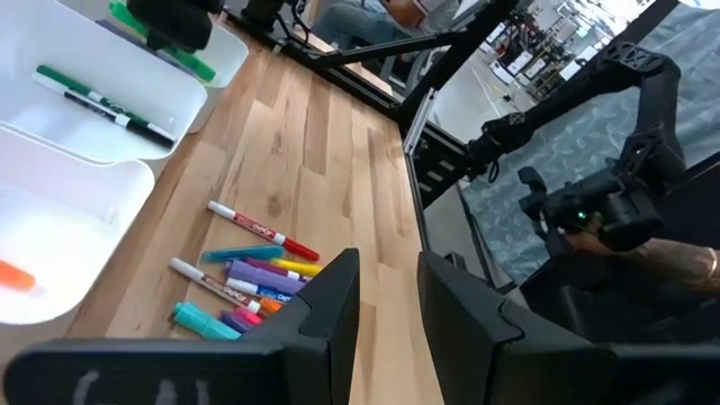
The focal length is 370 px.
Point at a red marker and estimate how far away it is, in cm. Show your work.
Location: (216, 207)
Edges: (209, 204), (317, 259)
Size in pixels = √((317 - 209)² + (259 - 204)²) = 121 px
True size ≈ 13.3 cm
Depth = focal length × true size / size in pixels = 370 × 13.3 / 121 = 40.7 cm
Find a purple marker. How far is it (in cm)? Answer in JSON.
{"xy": [239, 270], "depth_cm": 35.1}
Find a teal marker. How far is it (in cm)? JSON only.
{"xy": [194, 318], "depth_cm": 29.8}
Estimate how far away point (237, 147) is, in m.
0.47
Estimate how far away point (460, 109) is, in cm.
381.6
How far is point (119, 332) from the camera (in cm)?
27.1
